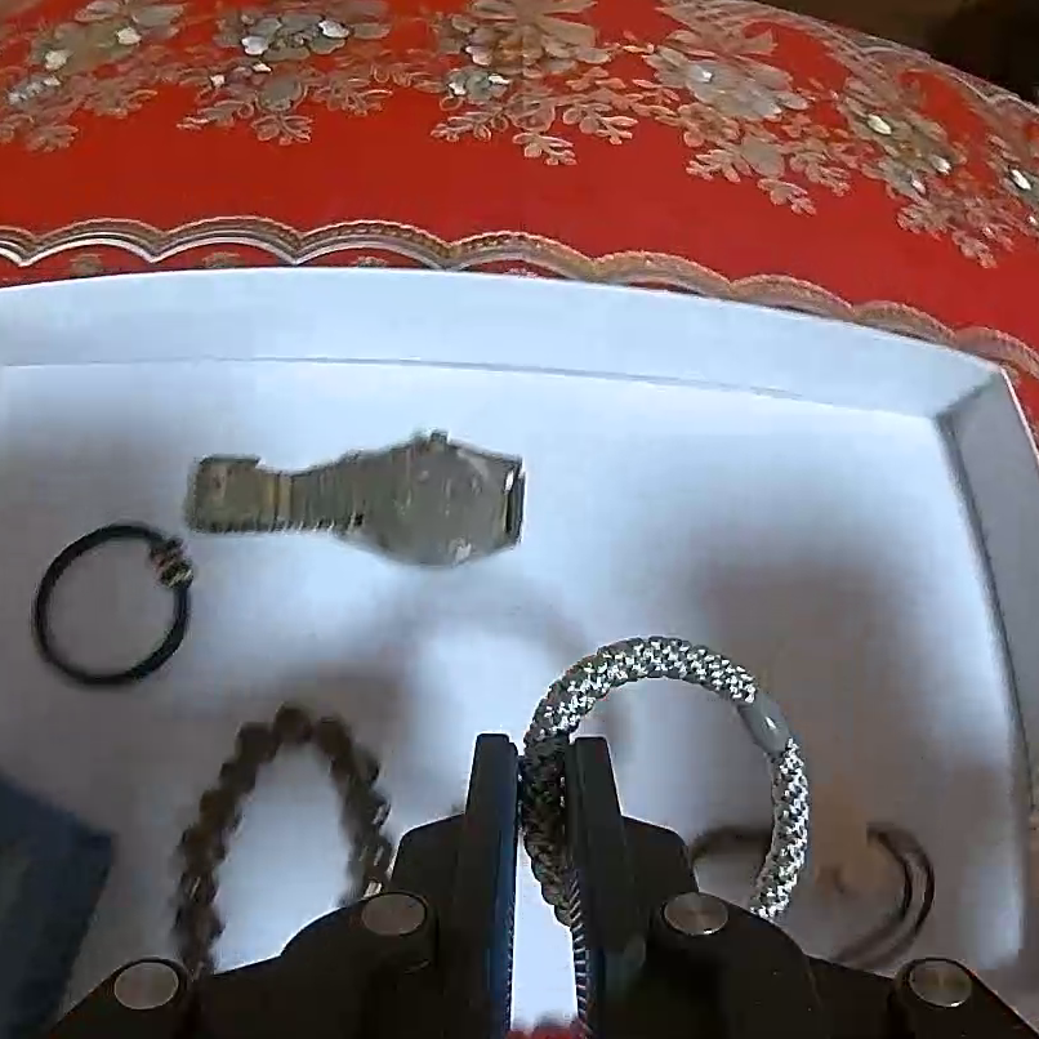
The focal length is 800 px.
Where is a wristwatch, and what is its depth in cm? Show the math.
Location: (432, 496)
Edge pixels: (196, 464), (521, 512)
Apparent size = √((521 − 196)² + (512 − 464)²) = 329 px
Actual size ≈ 8.4 cm
Depth = focal length × actual size ÷ apparent size = 800 × 8.4 ÷ 329 = 20.4 cm
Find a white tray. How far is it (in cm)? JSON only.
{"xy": [826, 503], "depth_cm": 23.3}
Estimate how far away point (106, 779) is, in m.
0.166
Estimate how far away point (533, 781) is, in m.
0.121
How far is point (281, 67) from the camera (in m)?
0.277
